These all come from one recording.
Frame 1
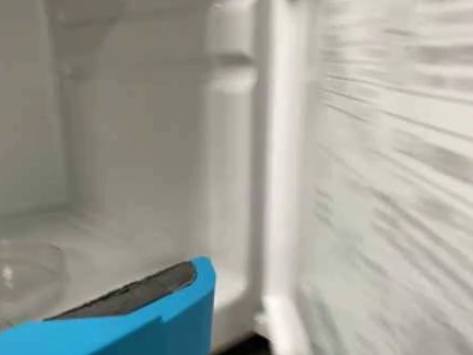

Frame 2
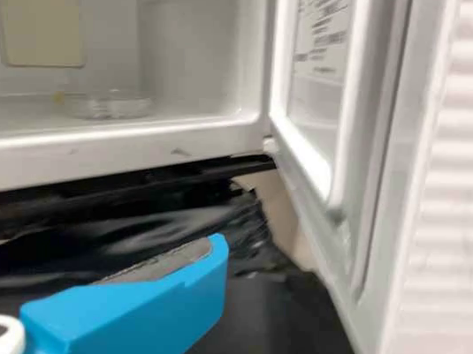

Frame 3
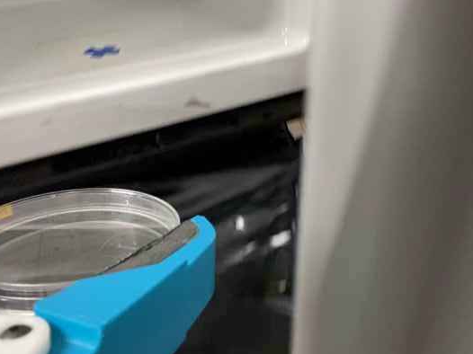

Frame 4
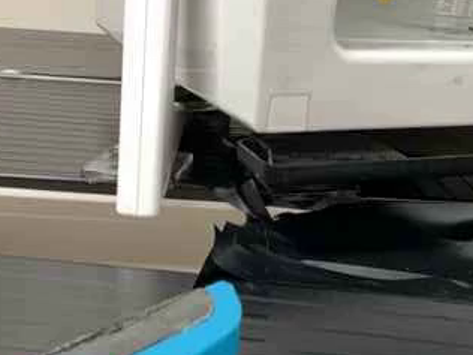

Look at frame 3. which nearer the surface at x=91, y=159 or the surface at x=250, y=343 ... surface at x=250, y=343
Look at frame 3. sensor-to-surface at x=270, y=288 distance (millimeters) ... 247
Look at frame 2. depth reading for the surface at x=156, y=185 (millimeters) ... 349
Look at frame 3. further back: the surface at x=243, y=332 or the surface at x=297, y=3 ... surface at x=297, y=3
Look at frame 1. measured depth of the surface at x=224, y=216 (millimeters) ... 310
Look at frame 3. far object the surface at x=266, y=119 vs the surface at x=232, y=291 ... surface at x=266, y=119
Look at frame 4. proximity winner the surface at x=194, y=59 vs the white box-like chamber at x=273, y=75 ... white box-like chamber at x=273, y=75
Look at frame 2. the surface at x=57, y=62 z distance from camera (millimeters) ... 520
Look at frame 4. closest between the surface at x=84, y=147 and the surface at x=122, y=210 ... surface at x=122, y=210
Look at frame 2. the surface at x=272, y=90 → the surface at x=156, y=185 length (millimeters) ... 147
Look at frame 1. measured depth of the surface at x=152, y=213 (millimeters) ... 367
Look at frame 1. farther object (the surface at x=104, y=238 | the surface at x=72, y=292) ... surface at x=104, y=238
